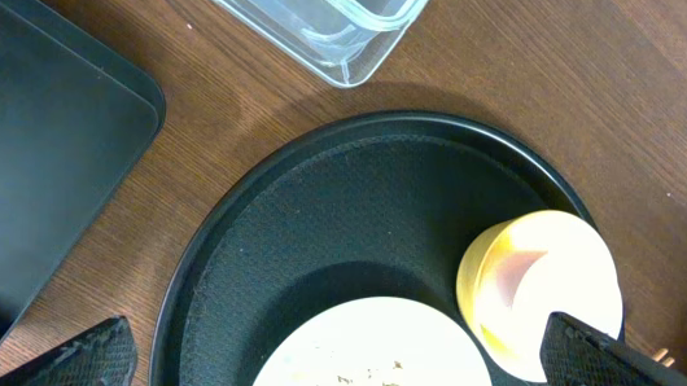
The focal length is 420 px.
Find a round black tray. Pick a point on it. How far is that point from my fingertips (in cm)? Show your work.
Where the fingertips would meet: pixel (337, 337), depth ~ 9.5 cm
Round black tray: pixel (350, 219), depth ~ 30.9 cm
Forward = object depth - fingertip depth = 30.9 - 9.5 = 21.4 cm
Right of the fingertips ~ 0.7 cm
Down from the fingertips ~ -1.1 cm
Distance = sqrt(forward**2 + right**2 + down**2) = sqrt(21.4**2 + 0.7**2 + (-1.1)**2) = 21.4 cm
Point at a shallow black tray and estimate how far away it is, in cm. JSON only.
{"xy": [46, 110], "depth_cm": 26.0}
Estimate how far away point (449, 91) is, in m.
0.337
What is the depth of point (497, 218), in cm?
33.9
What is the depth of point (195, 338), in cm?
27.9
